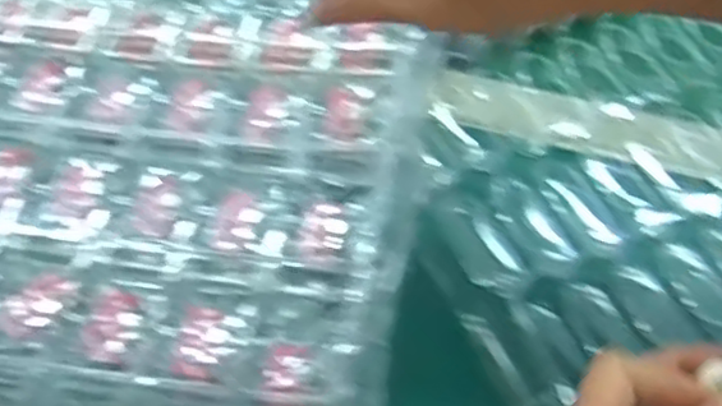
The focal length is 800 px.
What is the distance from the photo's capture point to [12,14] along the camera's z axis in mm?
491

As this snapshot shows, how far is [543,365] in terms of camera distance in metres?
0.393

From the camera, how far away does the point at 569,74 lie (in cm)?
50.6

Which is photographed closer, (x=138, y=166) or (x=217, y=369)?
(x=217, y=369)

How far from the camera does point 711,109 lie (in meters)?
0.498

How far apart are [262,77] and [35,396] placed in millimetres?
205

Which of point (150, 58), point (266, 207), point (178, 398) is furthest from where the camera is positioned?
point (150, 58)

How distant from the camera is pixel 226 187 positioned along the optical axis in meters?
0.428

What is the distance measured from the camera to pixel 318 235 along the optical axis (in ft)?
1.310

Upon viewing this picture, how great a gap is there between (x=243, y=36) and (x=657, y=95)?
0.828 feet

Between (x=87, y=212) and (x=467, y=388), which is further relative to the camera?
(x=87, y=212)

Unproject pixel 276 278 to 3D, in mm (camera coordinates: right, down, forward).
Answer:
(-41, 37, 387)

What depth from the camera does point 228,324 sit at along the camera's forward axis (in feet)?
1.246

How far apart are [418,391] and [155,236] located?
0.157 meters

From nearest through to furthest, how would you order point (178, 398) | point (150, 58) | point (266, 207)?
1. point (178, 398)
2. point (266, 207)
3. point (150, 58)

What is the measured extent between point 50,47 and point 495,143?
0.877 ft

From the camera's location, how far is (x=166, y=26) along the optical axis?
0.481m

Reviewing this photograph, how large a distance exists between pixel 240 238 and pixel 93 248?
77 millimetres

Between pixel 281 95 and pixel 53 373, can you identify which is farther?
pixel 281 95

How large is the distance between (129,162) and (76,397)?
137mm

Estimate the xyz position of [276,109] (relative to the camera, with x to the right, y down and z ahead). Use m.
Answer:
(-0.046, -0.051, 0.445)

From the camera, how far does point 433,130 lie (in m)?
0.452

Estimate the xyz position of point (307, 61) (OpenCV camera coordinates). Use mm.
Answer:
(-29, -77, 447)
